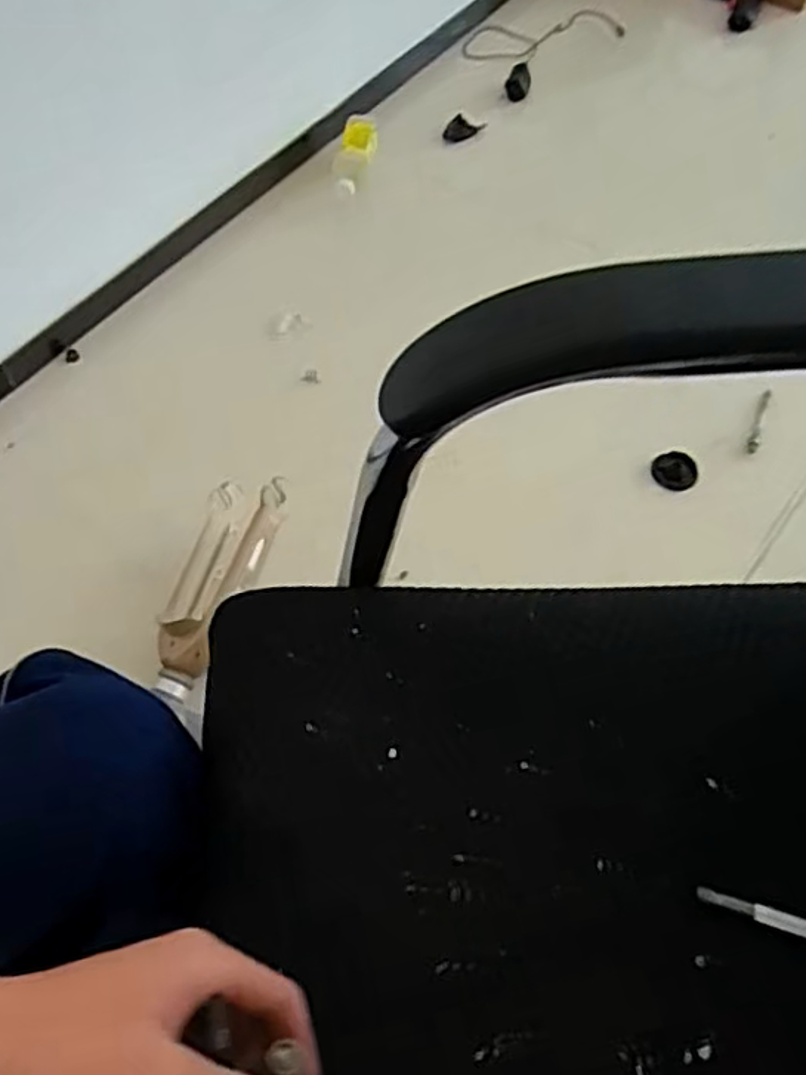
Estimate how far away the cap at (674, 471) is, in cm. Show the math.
Opposite edges: (649, 471), (698, 471)
True size ≈ 6.1 cm
Size in pixels = 698 − 649 = 49 px
Focal length ≈ 880 px
Depth = focal length × true size ÷ size in pixels = 880 × 6.1 ÷ 49 = 109.6 cm
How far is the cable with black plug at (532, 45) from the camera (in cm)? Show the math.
Opposite edges: (506, 100), (623, 25)
True size ≈ 25.5 cm
Size in pixels = √((623 − 506)² + (100 − 25)²) = 139 px
Depth = focal length × true size ÷ size in pixels = 880 × 25.5 ÷ 139 = 161.4 cm
